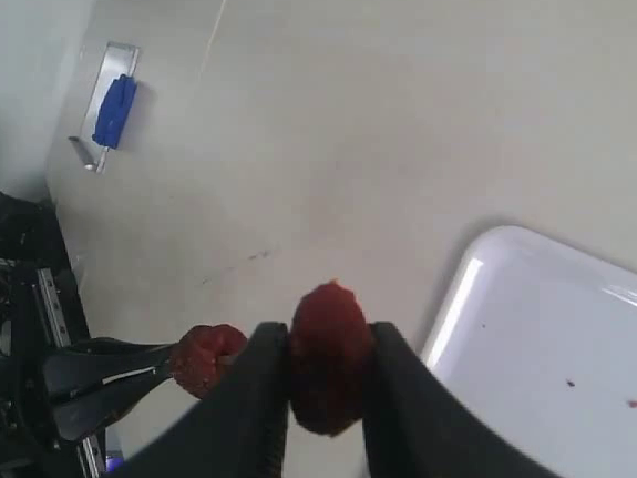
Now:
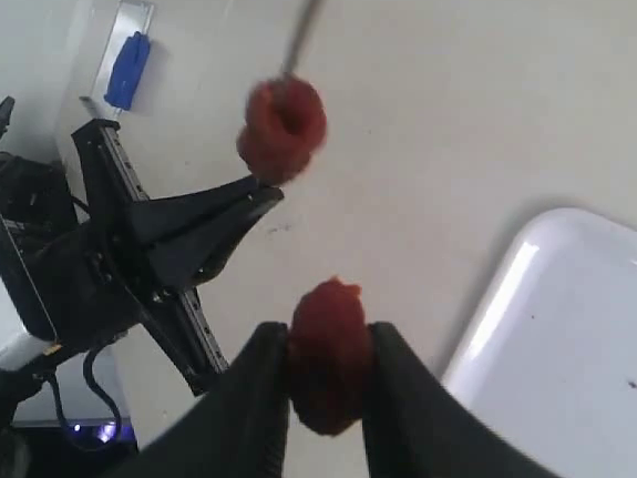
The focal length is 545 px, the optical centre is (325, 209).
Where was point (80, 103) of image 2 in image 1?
[69, 143]
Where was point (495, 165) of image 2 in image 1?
[447, 190]
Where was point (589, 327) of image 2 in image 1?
[531, 334]
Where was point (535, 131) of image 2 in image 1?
[480, 157]
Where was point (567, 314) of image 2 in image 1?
[512, 323]
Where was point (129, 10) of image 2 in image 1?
[115, 53]
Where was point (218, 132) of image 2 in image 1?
[201, 167]
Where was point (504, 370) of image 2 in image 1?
[460, 379]
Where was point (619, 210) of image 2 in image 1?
[552, 226]
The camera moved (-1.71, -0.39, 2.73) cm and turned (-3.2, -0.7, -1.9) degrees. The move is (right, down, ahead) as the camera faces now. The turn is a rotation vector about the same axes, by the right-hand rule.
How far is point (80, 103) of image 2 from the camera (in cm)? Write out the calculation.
Match in image 1: (69, 143)
Lens distortion: small
Corrected for the turn = (69, 143) rotated by (3.2, 0.7, 1.9) degrees = (78, 104)
Shift in x = 78 − 80 = -2 px, too small to triangulate
Depth by eye ≈ 154.3 cm
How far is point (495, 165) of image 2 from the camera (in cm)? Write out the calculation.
Match in image 1: (447, 190)
Lens distortion: small
Corrected for the turn = (447, 190) rotated by (3.2, 0.7, 1.9) degrees = (456, 164)
Shift in x = 456 − 495 = -39 px
Pixels from centre = 456 − 325 = 131 px
Depth = (focal length × move right − pixels from centre × move ahead) ÷ shift = (545 × (-1.71) − 131 × 2.73) ÷ (-39) = (-931.95 − 357.63) ÷ (-39) = -1289.58 ÷ (-39) = 33.1 cm
